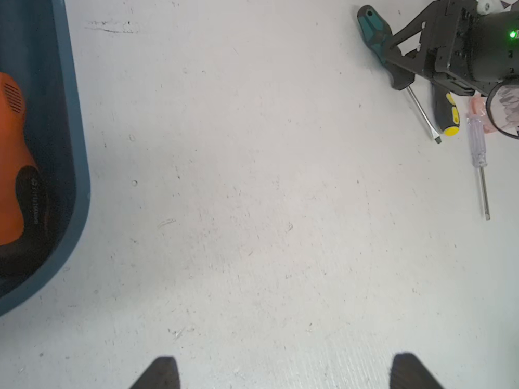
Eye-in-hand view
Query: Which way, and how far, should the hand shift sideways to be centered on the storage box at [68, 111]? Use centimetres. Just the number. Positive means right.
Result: -9.4
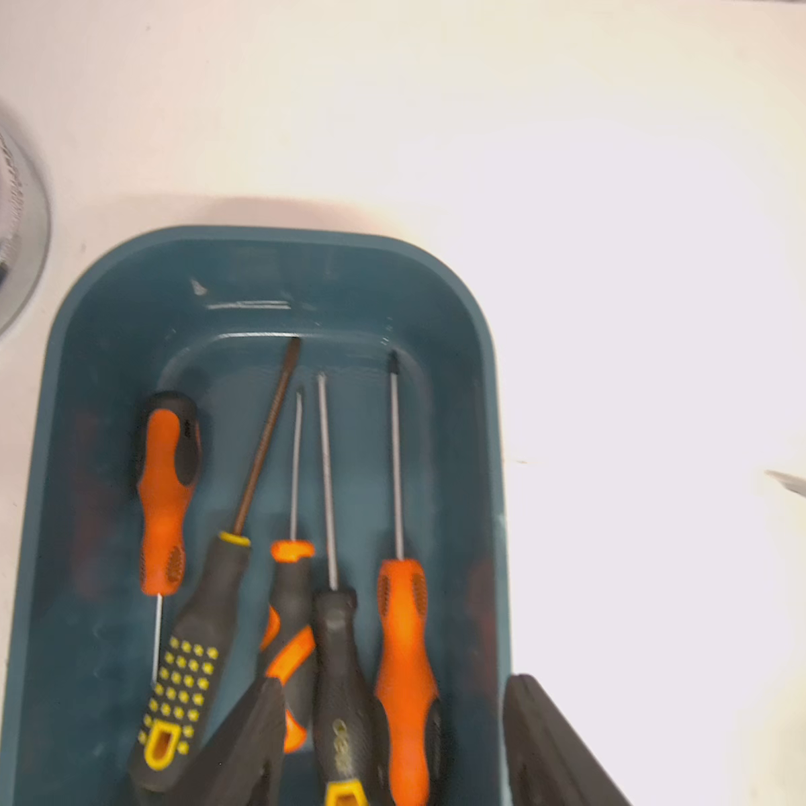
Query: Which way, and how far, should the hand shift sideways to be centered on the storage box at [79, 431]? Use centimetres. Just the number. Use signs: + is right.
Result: -11.1
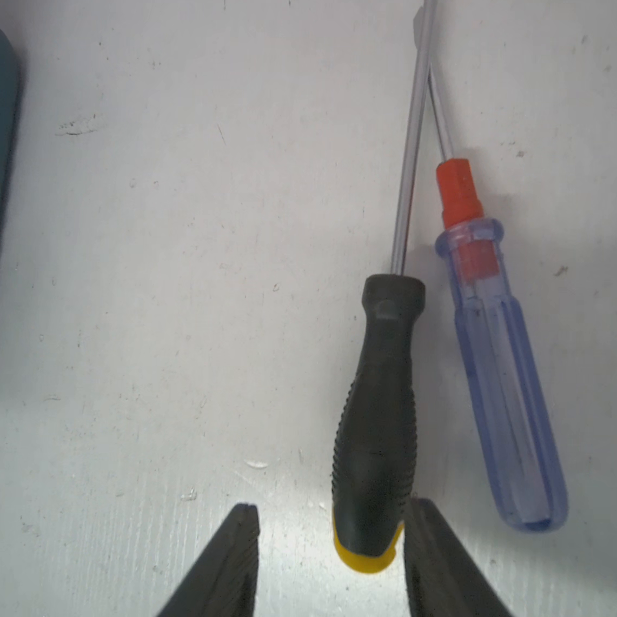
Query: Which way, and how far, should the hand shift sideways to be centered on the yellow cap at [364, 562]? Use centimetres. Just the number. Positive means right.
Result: +1.3
